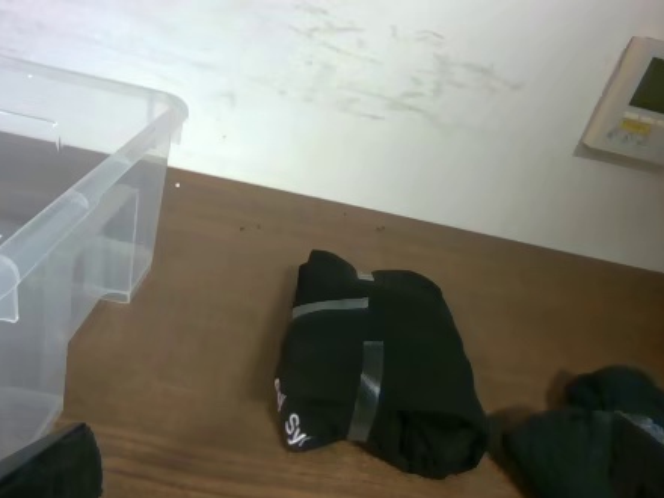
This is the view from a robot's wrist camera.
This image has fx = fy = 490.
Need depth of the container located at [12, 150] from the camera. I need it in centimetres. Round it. ~39 centimetres
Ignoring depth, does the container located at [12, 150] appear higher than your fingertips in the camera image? yes
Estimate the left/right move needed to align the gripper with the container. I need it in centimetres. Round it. 26 centimetres to the left
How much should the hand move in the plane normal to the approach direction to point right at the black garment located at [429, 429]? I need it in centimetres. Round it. 6 centimetres to the right, 13 centimetres down
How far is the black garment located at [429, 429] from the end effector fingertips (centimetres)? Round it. ~21 centimetres
